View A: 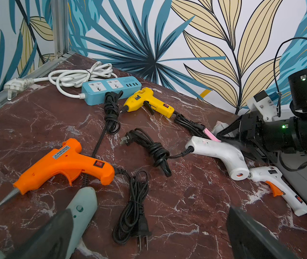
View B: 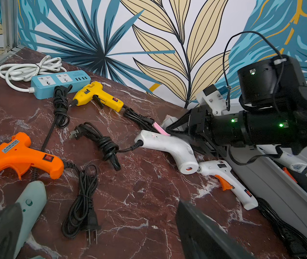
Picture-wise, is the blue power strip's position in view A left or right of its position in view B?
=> right
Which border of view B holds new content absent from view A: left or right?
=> right
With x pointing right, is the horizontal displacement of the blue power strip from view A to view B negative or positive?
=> negative
